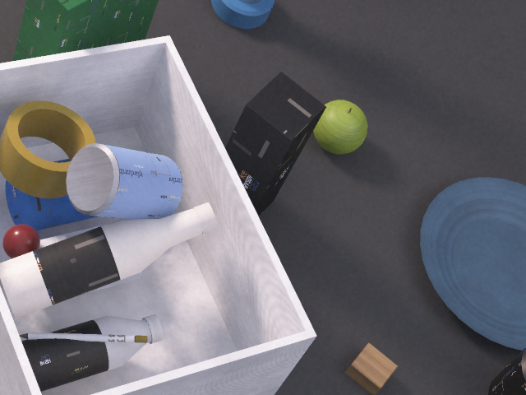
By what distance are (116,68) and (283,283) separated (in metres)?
0.332

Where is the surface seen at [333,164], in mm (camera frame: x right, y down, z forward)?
(91, -43, 1679)

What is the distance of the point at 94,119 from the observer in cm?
155.7

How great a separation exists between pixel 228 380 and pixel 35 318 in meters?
0.245

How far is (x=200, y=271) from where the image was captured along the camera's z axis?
1526 mm

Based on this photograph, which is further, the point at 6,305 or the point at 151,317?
the point at 151,317

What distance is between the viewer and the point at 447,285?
5.279ft

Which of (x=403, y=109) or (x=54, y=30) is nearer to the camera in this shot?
(x=54, y=30)

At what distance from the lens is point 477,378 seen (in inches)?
61.58

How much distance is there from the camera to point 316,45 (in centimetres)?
178.4

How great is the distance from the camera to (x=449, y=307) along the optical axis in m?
1.579

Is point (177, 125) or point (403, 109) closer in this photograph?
point (177, 125)

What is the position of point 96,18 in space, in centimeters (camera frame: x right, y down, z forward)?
(-19.0, -20.4, 147.7)

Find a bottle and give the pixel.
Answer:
(86,355)

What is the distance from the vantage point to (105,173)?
1.309 m

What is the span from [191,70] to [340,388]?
0.471 m

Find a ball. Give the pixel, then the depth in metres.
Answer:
(20, 240), 1.369 metres

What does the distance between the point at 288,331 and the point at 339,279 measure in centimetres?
23.7

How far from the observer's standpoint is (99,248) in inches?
52.49
